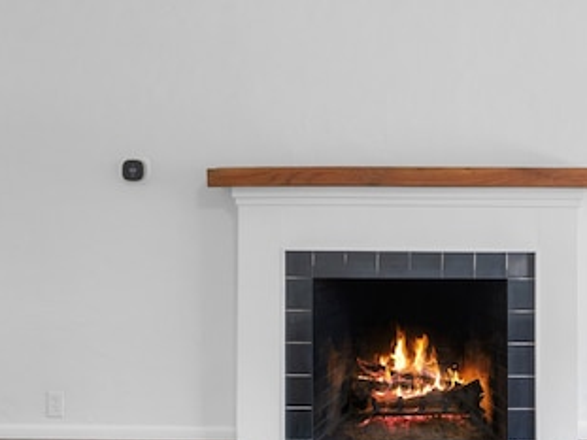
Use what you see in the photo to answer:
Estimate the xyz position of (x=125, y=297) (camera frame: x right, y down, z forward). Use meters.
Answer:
(-0.78, 0.37, 3.90)

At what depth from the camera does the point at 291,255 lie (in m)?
3.70

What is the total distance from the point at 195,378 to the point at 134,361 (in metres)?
0.30

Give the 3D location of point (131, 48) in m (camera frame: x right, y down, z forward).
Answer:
(-0.75, -0.81, 3.91)

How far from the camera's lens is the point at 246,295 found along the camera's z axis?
12.2ft

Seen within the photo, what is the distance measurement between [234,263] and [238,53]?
994 mm

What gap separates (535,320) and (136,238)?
6.27 ft

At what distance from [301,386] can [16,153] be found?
174 centimetres

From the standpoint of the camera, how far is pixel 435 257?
11.8ft

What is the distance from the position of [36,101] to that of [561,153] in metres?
2.50

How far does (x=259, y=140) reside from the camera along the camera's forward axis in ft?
12.5

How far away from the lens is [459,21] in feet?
12.1

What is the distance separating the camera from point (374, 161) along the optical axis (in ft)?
12.3

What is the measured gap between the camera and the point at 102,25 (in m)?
3.94

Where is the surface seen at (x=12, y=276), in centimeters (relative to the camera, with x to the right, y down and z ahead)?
(-131, 27, 399)

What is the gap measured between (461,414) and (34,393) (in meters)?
2.06

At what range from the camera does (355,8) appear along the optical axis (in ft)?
12.3

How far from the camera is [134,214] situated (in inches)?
153
